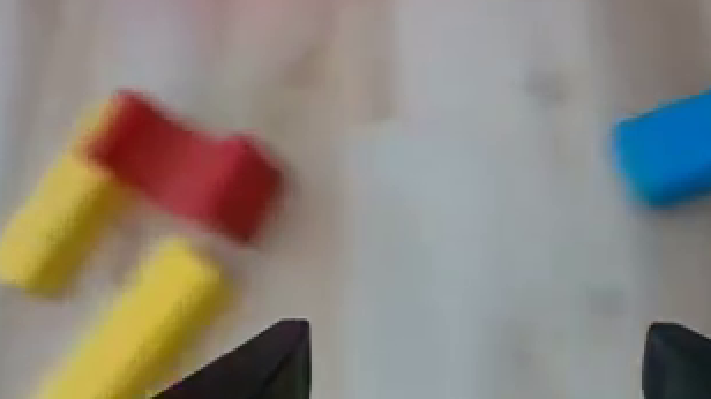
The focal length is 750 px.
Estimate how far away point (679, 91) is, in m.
0.235
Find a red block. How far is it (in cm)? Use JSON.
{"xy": [206, 178], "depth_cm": 25.1}
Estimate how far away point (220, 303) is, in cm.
24.7
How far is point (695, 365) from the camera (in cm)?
8.8
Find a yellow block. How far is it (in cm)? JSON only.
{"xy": [169, 303], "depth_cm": 23.7}
